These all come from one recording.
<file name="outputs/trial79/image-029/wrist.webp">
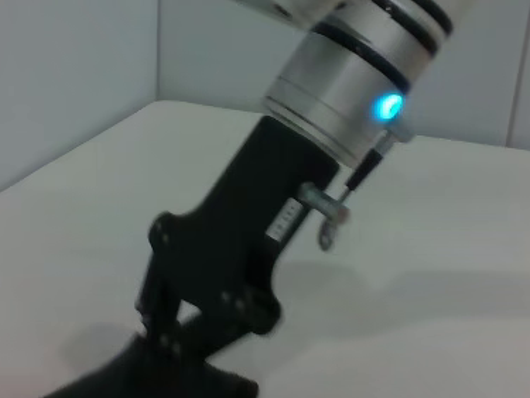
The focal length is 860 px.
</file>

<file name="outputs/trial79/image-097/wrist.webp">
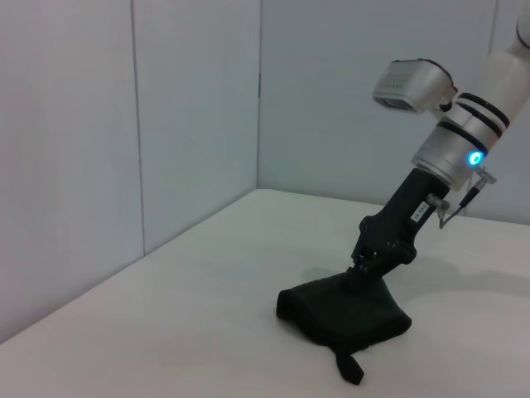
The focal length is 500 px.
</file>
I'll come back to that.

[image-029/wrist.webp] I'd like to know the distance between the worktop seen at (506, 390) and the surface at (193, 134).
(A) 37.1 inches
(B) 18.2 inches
B
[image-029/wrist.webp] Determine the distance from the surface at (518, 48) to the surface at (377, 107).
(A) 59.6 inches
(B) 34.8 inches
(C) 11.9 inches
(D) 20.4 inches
D
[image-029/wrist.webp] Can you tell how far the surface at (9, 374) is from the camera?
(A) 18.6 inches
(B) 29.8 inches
A
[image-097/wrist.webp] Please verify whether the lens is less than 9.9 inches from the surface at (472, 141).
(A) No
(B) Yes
A
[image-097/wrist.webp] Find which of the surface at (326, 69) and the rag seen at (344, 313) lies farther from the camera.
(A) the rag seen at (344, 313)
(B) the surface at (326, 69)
B
